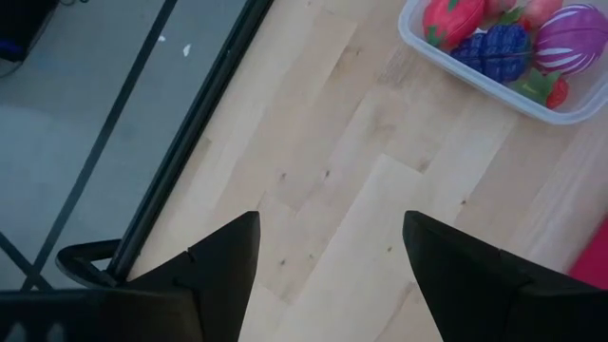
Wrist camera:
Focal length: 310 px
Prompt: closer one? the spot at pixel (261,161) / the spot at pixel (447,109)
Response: the spot at pixel (447,109)

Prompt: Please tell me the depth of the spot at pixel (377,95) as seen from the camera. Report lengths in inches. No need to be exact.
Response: 13 in

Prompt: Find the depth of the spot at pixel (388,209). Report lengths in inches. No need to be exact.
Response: 12 in

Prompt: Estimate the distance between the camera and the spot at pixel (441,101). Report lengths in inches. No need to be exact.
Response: 12 in

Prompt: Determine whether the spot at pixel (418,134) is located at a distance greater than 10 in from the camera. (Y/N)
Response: Y

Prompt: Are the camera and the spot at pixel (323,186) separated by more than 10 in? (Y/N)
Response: Y

